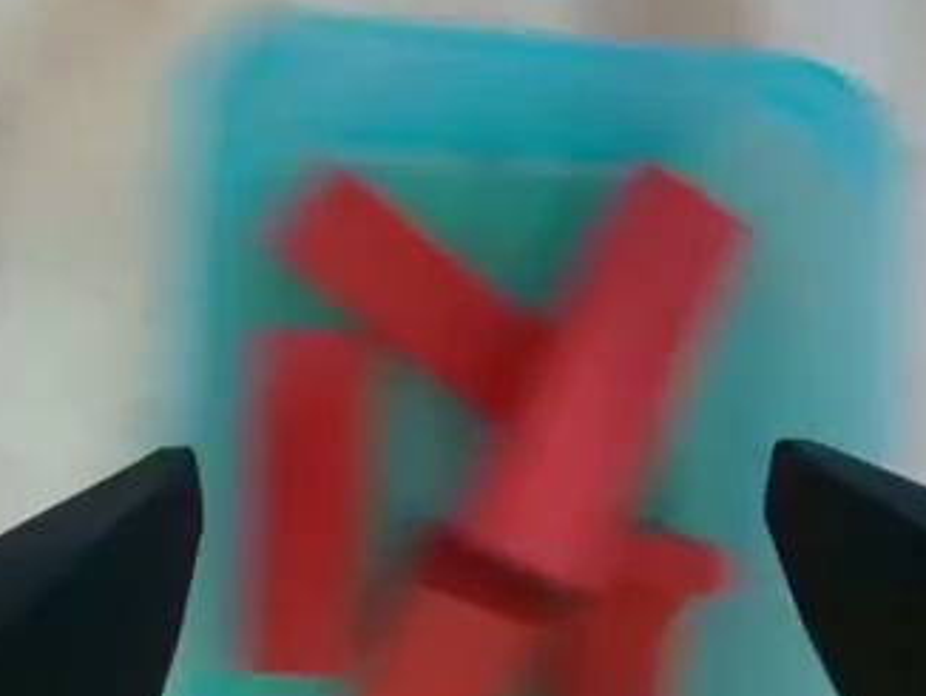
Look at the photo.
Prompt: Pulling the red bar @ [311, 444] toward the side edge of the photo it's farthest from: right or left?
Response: Right.

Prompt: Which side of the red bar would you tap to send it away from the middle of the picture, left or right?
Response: Right.

